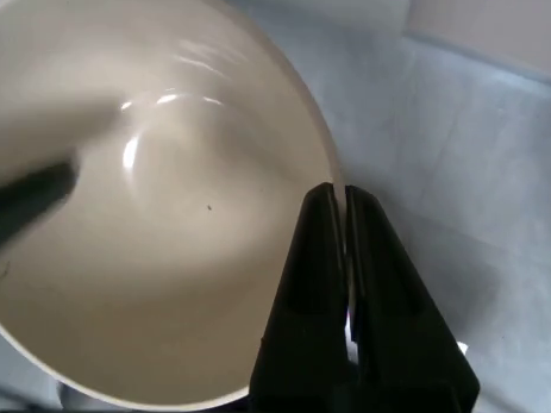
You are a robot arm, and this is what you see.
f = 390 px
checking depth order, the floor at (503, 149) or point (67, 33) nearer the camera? point (67, 33)
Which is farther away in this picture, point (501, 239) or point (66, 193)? point (501, 239)
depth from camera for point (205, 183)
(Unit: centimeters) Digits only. 19.1
